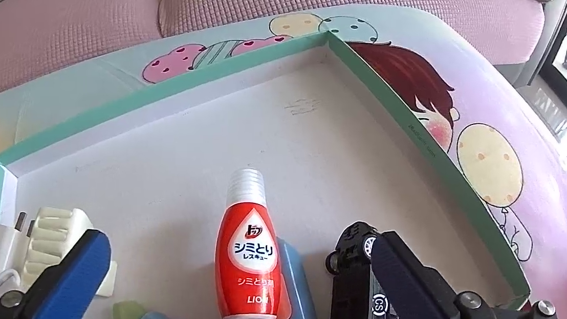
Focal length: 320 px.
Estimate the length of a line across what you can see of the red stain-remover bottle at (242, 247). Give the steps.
True size ≈ 2.6 cm
Edge pixels: (216, 247), (277, 247)
Size in the image = 277 - 216 = 61 px
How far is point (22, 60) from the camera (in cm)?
36.9
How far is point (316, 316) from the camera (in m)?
0.136
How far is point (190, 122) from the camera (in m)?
0.227
